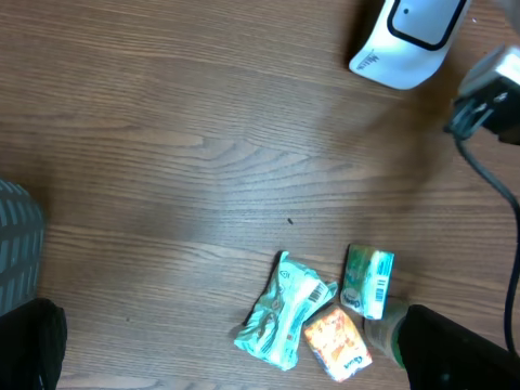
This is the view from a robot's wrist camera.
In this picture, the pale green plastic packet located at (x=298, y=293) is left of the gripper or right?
right
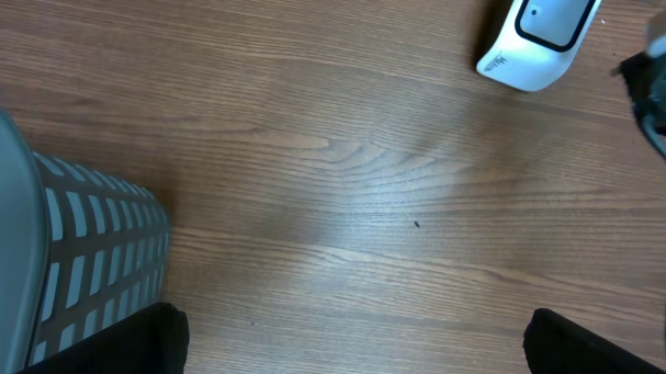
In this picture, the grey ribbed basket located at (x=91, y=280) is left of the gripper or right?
left
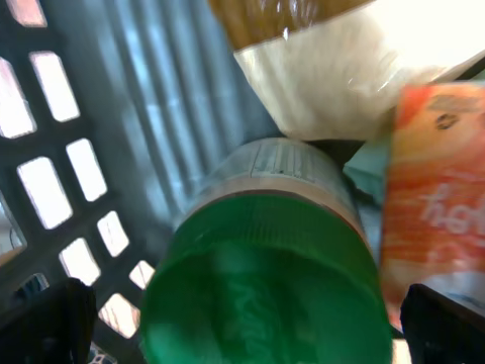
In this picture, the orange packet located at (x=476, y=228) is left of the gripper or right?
right
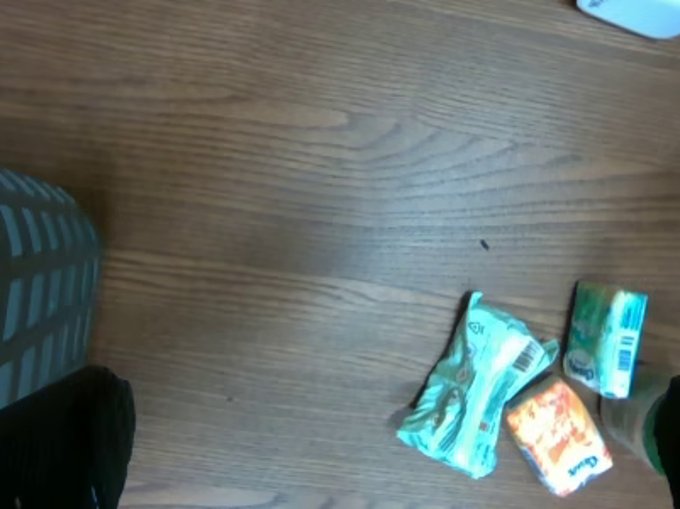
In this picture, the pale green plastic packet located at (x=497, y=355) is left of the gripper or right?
right
